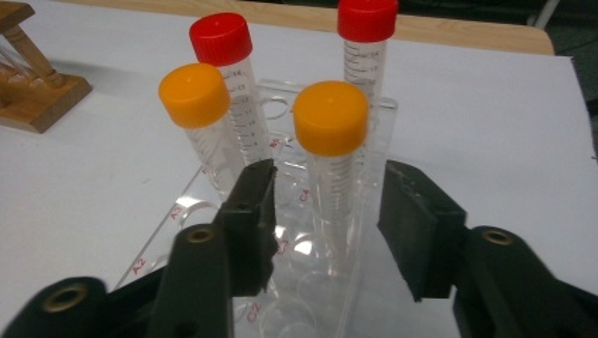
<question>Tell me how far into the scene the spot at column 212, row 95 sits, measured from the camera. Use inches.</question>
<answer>3.7 in</answer>
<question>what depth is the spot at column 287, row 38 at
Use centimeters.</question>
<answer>34.2 cm</answer>
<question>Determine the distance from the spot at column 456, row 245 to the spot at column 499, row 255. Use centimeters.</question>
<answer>1.1 cm</answer>
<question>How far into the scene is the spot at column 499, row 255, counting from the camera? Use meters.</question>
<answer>0.061 m</answer>
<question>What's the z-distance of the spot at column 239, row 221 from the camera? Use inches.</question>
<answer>2.8 in</answer>
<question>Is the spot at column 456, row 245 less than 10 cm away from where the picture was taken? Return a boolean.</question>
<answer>true</answer>
